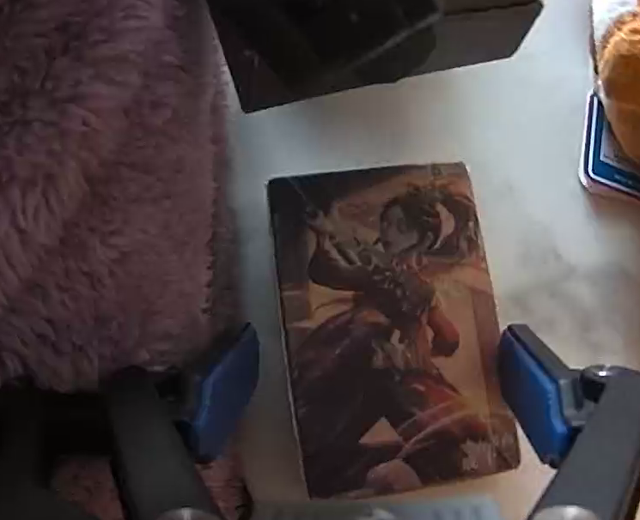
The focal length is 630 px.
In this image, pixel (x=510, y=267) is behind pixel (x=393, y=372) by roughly 2.6 inches.
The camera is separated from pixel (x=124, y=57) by 3.9 inches.
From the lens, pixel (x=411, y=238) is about 5.1 inches away.
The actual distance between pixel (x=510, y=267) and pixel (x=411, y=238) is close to 2.9 inches.
